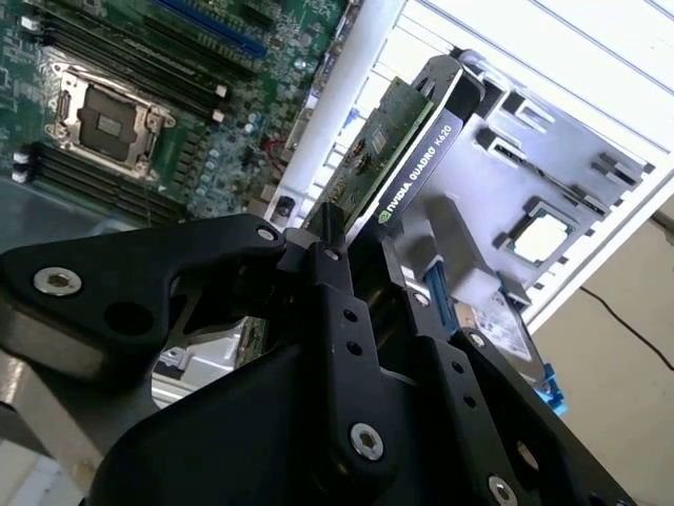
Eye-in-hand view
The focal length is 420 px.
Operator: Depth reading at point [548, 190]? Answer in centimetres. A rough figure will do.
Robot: 41 cm
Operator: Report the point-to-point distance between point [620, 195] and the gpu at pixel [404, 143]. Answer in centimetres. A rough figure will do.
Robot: 38 cm
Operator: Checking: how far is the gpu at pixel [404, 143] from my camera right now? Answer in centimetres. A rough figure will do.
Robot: 13 cm
